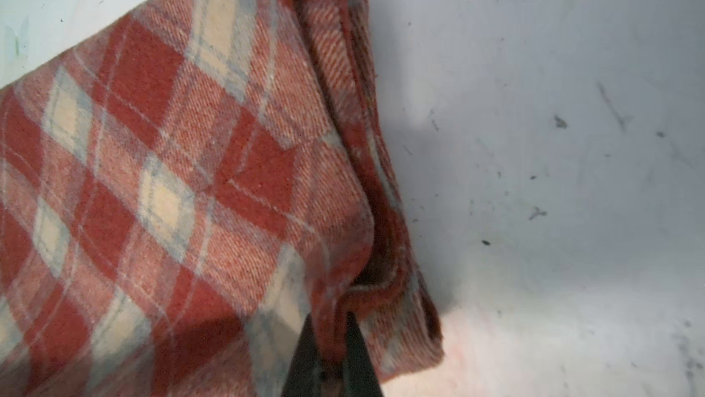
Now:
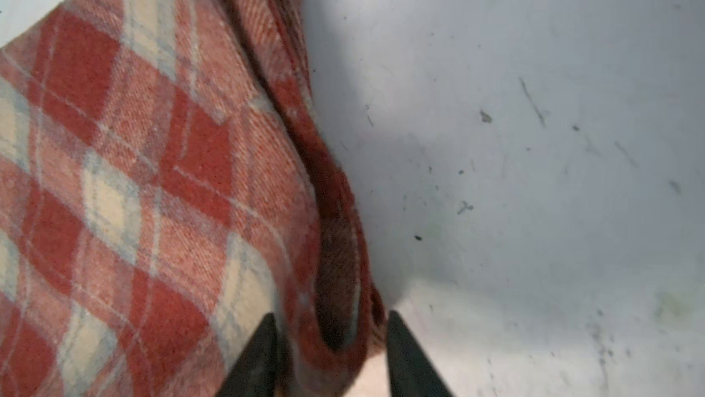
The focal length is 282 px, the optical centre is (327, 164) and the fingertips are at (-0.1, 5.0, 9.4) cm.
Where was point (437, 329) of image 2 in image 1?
[506, 335]
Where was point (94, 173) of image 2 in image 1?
[153, 175]
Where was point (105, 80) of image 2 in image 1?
[167, 90]
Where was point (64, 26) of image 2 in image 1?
[132, 34]
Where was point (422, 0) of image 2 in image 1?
[492, 5]
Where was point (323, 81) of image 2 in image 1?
[386, 86]
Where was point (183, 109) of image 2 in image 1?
[247, 129]
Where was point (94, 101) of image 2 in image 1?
[156, 109]
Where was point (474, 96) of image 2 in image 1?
[548, 101]
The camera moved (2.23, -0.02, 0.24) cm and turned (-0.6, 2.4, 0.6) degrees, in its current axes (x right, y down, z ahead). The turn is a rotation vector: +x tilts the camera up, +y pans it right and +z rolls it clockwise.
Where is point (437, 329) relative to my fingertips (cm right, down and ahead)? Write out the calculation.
In image 1: (506, 335)
Lens distortion: small
Corrected for the turn = (506, 335) rotated by (0.6, -2.4, -0.6) degrees = (491, 325)
Shift in x = 491 - 437 = 54 px
Pixels from centre = 491 - 327 = 164 px
Depth = (focal length * move right - pixels from centre * move ahead) / shift = (282 * 2.23 - 164 * 0.24) / 54 = (628.86 - 39.36) / 54 = 589.5 / 54 = 10.9 cm
Right of the camera: about 4.3 cm
Down from the camera: about 5.9 cm
From the fingertips = (right, down, depth) - fingertips = (4.3, 5.9, 10.9) - (-0.1, 5.0, 9.4) = (4.4, 0.9, 1.5) cm
Between the fingers? maybe
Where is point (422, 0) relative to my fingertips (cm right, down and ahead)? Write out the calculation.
In image 1: (492, 5)
Lens distortion: small
Corrected for the turn = (492, 5) rotated by (0.6, -2.4, -0.6) degrees = (476, 3)
Shift in x = 476 - 422 = 54 px
Pixels from centre = 476 - 327 = 149 px
Depth = (focal length * move right - pixels from centre * move ahead) / shift = (282 * 2.23 - 149 * 0.24) / 54 = (628.86 - 35.76) / 54 = 593.1 / 54 = 11.0 cm
Right of the camera: about 3.7 cm
Down from the camera: about -6.0 cm
From the fingertips = (right, down, depth) - fingertips = (3.7, -6.0, 11.0) - (-0.1, 5.0, 9.4) = (3.8, -11.0, 1.6) cm
Between the fingers? no
